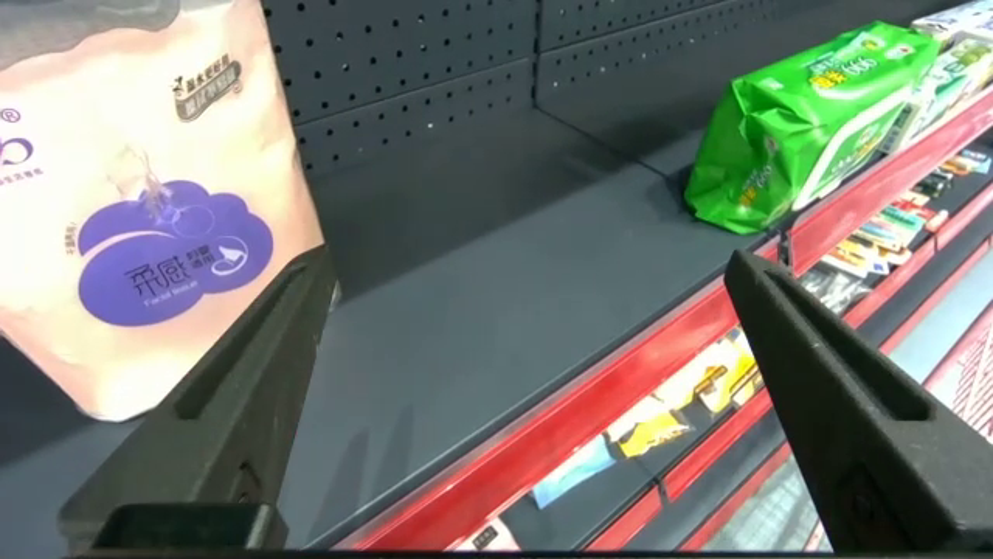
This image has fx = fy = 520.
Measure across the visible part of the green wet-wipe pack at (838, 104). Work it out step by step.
True span: about 21.8 cm
Opposite edges: (687, 188), (940, 48)
Span in the image = sqrt((940 - 687)^2 + (188 - 48)^2) = 289 px
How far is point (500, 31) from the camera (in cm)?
51.6
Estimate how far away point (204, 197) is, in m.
0.247
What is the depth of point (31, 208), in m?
0.206
